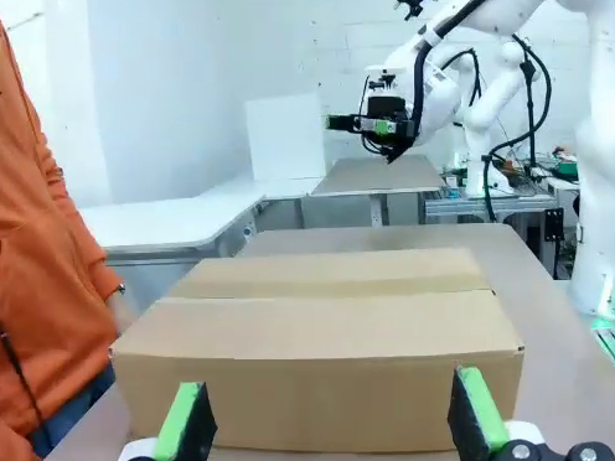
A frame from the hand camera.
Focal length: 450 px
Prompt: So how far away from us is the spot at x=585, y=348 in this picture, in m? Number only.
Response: 0.46

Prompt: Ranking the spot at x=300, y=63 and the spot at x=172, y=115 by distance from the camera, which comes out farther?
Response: spot at x=300, y=63

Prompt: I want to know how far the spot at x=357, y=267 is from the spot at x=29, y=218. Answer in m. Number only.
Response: 0.39

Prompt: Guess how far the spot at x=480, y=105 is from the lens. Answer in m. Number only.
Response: 1.89

